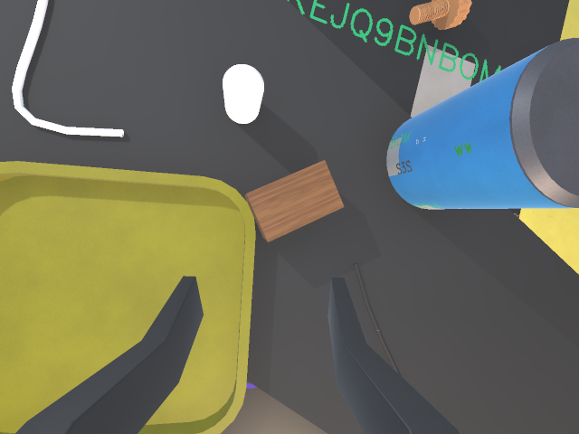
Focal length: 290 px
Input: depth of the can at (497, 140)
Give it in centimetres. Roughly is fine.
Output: 13 centimetres
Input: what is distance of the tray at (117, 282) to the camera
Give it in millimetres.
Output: 188 millimetres
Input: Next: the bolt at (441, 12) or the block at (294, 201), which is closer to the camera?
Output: the block
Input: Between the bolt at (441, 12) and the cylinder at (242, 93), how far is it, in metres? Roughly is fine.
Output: 0.17 metres
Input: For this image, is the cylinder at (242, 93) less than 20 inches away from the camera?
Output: yep
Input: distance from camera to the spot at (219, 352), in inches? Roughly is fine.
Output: 8 inches
